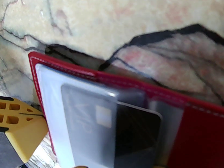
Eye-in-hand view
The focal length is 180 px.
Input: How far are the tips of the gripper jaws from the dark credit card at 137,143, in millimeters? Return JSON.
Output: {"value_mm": 16}
